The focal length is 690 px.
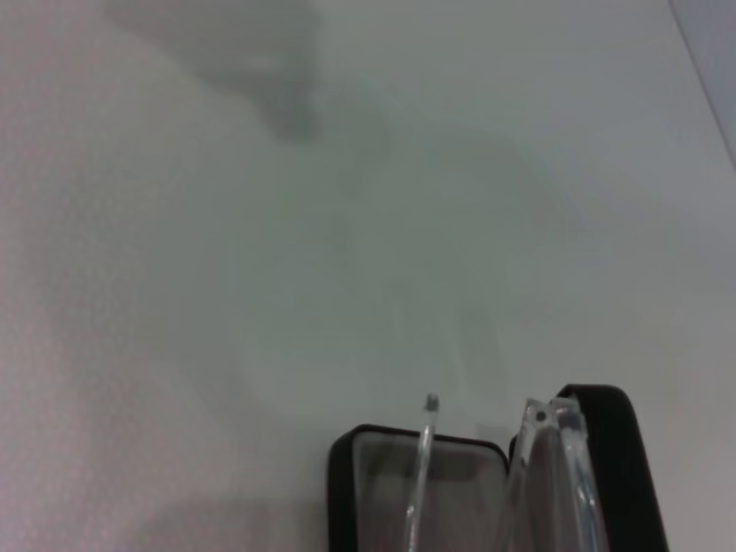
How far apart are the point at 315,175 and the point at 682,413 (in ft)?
0.72

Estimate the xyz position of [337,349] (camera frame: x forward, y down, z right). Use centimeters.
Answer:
(26.1, 2.6, -1.5)

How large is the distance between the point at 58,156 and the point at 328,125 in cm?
11.5

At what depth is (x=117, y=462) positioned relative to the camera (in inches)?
8.09

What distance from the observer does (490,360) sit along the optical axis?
0.30 m

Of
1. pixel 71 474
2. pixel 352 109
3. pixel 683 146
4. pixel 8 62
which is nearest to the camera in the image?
pixel 71 474

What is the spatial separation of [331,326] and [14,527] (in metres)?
0.12

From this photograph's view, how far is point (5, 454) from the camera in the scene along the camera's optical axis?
192mm

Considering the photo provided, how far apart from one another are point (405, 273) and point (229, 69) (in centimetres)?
11.3

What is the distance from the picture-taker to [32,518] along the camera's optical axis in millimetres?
187

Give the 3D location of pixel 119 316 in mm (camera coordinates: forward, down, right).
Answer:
(225, 12, -83)

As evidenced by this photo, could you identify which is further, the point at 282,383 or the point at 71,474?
the point at 282,383

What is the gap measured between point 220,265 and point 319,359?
50mm

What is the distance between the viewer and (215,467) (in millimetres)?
219

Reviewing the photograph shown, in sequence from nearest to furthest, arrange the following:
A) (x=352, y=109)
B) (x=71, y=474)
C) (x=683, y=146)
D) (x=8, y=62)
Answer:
(x=71, y=474) → (x=8, y=62) → (x=352, y=109) → (x=683, y=146)

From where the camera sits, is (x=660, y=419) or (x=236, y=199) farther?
(x=660, y=419)

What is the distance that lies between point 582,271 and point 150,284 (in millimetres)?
219

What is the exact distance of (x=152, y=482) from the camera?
0.21 metres

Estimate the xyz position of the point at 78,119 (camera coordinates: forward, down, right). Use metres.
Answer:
(0.248, -0.056, -0.105)

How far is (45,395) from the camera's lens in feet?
0.67

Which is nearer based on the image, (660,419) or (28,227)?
(28,227)

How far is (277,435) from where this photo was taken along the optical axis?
23.4cm

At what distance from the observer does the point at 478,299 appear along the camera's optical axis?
30.9 cm
